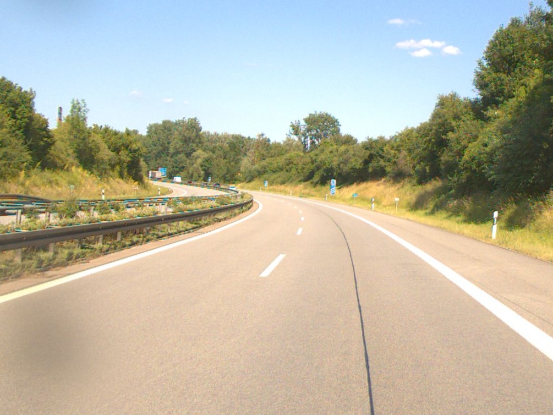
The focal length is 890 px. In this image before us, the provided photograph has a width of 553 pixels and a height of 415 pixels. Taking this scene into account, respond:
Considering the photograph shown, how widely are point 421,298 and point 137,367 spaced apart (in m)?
6.02

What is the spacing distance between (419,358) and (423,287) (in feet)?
21.1

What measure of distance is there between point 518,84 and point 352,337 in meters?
53.7

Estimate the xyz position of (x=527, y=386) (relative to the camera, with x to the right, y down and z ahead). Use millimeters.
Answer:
(2034, 1381, 7057)

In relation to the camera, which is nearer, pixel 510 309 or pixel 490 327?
pixel 490 327

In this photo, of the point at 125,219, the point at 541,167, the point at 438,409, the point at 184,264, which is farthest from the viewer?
the point at 541,167

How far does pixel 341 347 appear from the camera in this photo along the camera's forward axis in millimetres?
9052

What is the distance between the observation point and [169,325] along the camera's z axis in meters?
10.8

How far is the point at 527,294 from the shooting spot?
13.5 meters

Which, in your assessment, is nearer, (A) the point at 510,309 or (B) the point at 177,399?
(B) the point at 177,399

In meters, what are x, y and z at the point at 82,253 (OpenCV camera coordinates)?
(-4.44, 1.01, 21.17)

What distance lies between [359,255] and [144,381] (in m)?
15.2

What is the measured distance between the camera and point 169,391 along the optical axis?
7.12 meters

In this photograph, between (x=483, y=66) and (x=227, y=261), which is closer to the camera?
(x=227, y=261)

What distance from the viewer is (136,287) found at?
15098 mm

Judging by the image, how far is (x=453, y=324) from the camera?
34.3ft

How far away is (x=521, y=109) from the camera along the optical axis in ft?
162

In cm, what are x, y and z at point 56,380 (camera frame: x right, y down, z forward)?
(-181, 136, 762)

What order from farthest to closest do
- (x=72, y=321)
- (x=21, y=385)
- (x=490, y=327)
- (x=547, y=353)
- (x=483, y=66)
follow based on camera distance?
(x=483, y=66)
(x=72, y=321)
(x=490, y=327)
(x=547, y=353)
(x=21, y=385)

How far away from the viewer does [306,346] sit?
9.18 m

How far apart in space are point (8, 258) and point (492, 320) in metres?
10.6

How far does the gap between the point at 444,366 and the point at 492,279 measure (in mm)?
8221

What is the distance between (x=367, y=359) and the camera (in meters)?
8.30
